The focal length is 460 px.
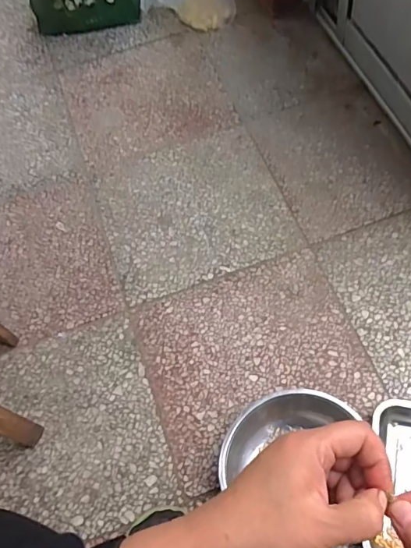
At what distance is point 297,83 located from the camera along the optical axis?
4.144 ft

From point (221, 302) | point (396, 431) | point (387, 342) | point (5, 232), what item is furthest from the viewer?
point (5, 232)

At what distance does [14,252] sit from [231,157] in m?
0.545

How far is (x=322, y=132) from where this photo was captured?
1.156m

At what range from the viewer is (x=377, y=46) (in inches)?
44.12

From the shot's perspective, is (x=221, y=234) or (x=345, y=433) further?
(x=221, y=234)

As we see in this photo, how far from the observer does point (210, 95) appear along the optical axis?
4.265 ft

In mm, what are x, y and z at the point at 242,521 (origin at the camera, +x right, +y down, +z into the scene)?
(19, 134, 229)

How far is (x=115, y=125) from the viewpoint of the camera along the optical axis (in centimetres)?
129.3

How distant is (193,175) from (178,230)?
0.522 feet

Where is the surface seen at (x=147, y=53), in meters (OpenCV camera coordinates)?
(-0.154, -0.609, 1.442)

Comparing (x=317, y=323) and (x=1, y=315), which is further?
(x=1, y=315)

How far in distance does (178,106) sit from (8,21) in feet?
2.398

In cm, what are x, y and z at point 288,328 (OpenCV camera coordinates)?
(16.3, 10.8, 87.8)

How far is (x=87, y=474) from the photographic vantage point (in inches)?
30.70

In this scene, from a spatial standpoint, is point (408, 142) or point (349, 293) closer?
point (349, 293)

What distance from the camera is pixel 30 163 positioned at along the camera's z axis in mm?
1257

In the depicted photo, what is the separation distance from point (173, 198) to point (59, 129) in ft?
1.365

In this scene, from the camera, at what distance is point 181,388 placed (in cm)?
84.3

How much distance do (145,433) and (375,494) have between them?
626 mm

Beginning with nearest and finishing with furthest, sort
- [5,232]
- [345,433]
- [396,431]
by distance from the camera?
[345,433]
[396,431]
[5,232]

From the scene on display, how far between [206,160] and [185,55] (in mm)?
416

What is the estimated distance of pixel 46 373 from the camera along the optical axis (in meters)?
0.889
